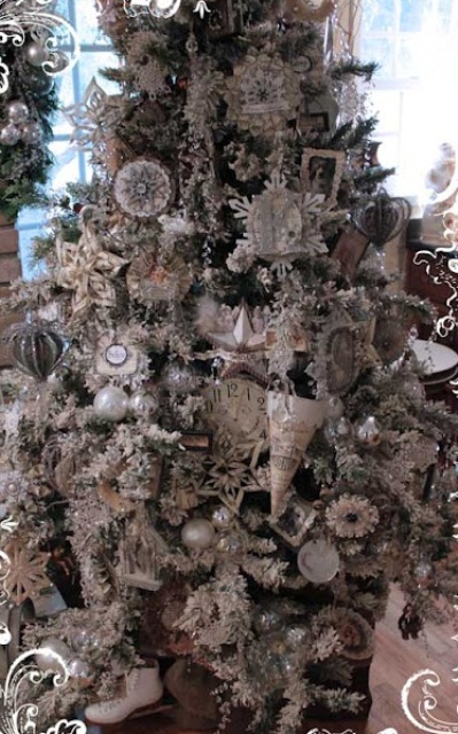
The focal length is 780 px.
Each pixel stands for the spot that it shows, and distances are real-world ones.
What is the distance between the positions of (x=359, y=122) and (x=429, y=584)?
97cm

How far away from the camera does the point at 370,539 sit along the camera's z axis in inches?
61.4

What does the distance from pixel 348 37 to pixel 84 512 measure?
204 cm

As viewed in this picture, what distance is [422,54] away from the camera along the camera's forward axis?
325 cm

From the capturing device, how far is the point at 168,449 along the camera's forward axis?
1434 mm

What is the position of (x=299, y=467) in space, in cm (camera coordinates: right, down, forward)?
(14, 20, 158)

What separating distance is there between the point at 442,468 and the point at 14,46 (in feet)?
5.36

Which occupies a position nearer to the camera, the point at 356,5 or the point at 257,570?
the point at 257,570

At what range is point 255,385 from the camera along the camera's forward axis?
156 centimetres

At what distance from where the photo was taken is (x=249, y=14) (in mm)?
1499

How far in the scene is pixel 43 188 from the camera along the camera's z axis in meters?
2.30

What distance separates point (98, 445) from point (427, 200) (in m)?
2.28

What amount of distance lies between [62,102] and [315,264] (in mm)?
1314

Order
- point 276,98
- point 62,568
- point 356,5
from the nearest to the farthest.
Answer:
point 276,98, point 62,568, point 356,5

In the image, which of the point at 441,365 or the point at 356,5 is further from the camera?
the point at 356,5

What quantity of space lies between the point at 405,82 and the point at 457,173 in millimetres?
726

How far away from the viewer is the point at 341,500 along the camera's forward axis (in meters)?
1.46

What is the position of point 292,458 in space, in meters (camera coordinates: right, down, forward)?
(0.12, 0.17, 1.47)

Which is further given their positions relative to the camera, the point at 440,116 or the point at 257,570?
the point at 440,116

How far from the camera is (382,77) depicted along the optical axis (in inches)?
127

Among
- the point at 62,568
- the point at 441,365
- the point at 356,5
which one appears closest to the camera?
the point at 62,568

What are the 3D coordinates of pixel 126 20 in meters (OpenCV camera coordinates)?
(-0.20, -0.68, 1.52)

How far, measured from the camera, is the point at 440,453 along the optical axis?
2.24 m
